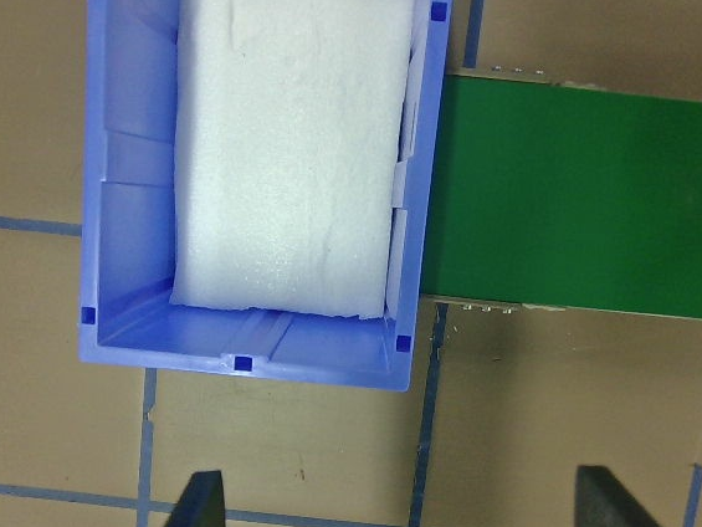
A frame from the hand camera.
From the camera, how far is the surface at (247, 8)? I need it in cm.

around 42.3 cm

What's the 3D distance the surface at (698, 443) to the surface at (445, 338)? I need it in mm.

around 237 mm

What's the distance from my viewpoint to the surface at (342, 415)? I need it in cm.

around 48.9 cm

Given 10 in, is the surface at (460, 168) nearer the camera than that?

no

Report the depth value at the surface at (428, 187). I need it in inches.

around 13.0 in

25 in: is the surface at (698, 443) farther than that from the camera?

no

